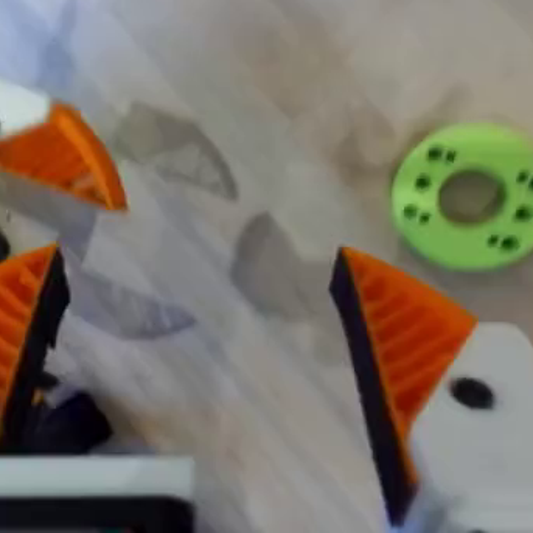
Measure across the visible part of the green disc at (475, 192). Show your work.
Real size ≈ 8.6 cm
Opposite edges: (475, 123), (475, 269)
Size in the image = 269 - 123 = 146 px
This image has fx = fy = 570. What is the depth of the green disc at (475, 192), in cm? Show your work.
Depth = focal length * real size / size in the image = 570 * 8.6 / 146 = 33.6 cm
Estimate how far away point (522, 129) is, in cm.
34.0
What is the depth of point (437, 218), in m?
0.341
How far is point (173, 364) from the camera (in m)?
0.439
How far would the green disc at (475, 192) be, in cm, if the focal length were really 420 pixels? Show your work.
Depth = focal length * real size / size in the image = 420 * 8.6 / 146 = 24.7 cm
